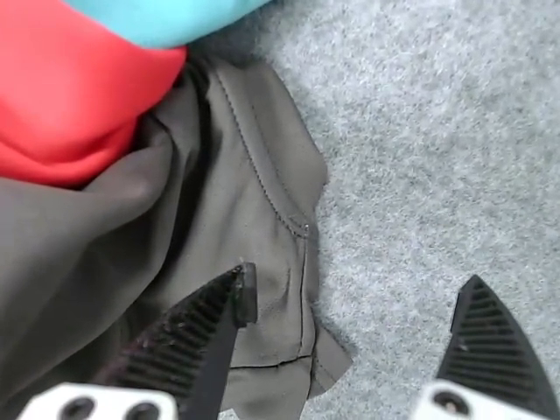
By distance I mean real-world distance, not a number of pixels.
From the spot at pixel (x=358, y=47) to the spot at pixel (x=110, y=66) it is 8.6 centimetres.
In this image, the depth of the spot at pixel (x=358, y=47) is roughly 14.1 centimetres.
From the viewpoint of this photo, the spot at pixel (x=110, y=66) is 9.4 centimetres away.
In camera coordinates, the spot at pixel (x=467, y=14) has a depth of 13.8 centimetres.
The distance from the camera to the spot at pixel (x=492, y=122) is 14.9 centimetres.
